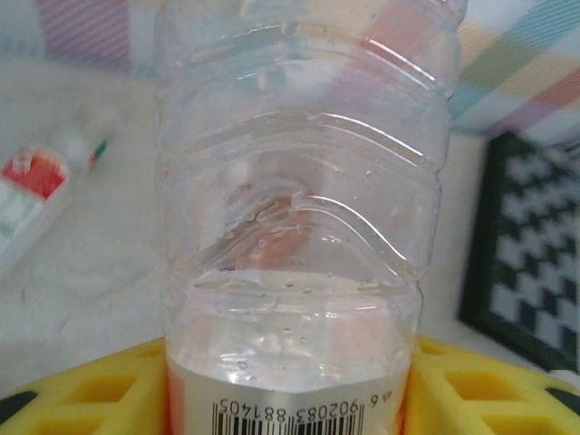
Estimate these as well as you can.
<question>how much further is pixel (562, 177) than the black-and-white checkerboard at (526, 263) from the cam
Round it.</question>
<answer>About 11 cm.</answer>
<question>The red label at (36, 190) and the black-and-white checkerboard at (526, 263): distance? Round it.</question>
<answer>Around 60 cm.</answer>
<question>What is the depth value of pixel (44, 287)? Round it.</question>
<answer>32 cm, roughly.</answer>
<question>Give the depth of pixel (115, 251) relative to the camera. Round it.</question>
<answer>35 cm or so.</answer>
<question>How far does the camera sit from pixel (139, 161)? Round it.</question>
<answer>About 39 cm from the camera.</answer>
